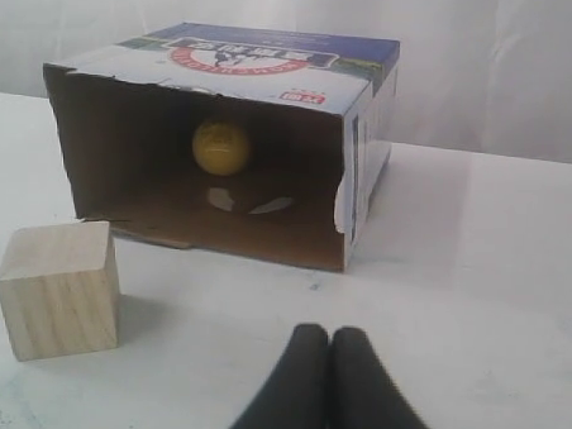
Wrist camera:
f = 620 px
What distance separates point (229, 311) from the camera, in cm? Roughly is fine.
45 centimeters
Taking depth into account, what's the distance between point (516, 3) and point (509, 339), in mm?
449 millimeters
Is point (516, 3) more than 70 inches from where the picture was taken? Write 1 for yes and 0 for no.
0
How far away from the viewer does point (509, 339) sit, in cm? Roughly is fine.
42 centimeters
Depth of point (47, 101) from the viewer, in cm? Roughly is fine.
85 centimeters
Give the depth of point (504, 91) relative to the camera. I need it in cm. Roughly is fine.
75 centimeters
